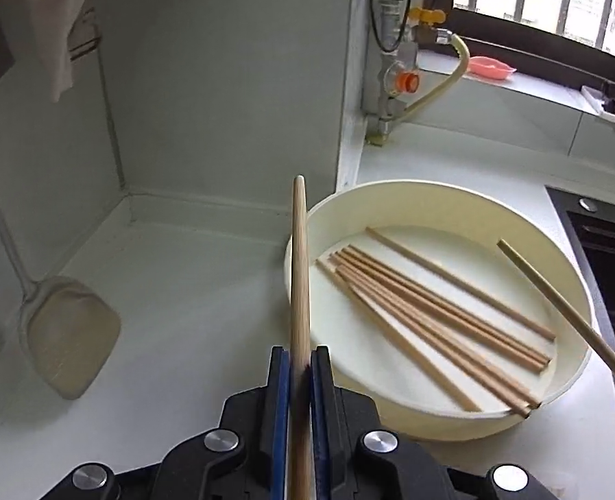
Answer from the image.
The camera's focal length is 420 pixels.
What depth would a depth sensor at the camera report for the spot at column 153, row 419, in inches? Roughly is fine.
12
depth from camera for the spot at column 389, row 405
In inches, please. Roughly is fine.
10
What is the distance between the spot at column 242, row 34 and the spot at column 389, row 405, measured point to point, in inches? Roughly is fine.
13
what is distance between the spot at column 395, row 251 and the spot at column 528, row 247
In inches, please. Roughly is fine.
6
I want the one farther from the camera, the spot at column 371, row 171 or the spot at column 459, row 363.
spot at column 371, row 171
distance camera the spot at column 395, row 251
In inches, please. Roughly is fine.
17
